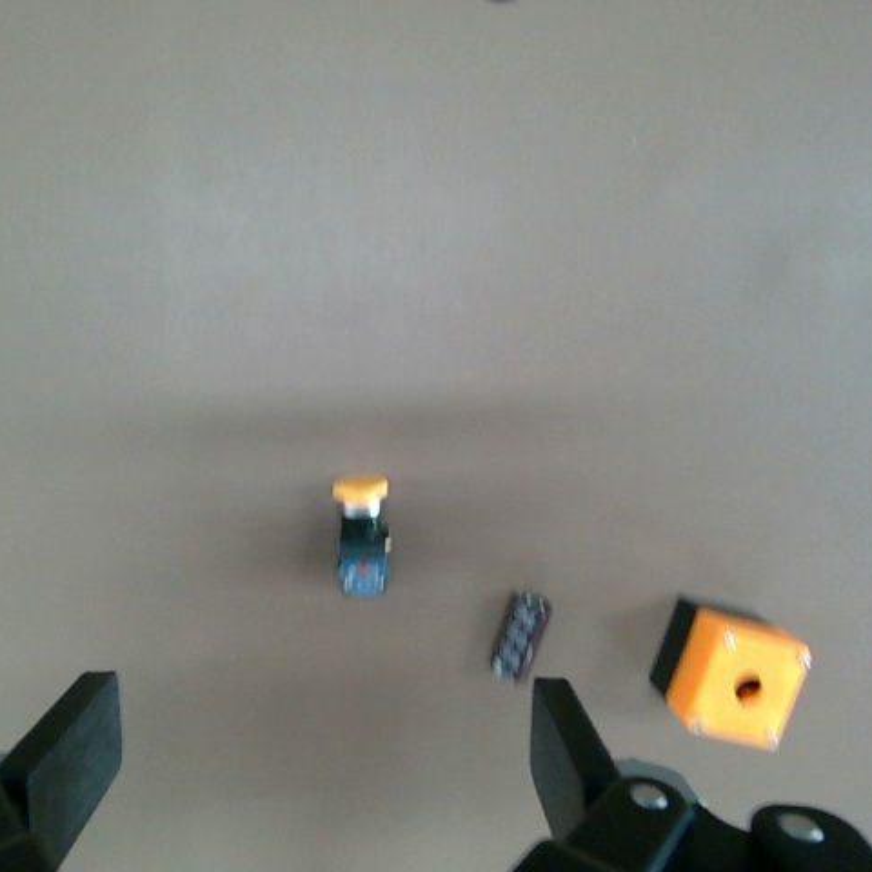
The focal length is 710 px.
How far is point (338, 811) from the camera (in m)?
0.561
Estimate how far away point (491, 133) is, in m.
0.478
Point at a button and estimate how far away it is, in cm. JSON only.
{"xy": [362, 536], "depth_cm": 49.7}
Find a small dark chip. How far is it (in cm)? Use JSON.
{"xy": [520, 636], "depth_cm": 51.9}
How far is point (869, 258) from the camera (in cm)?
51.2
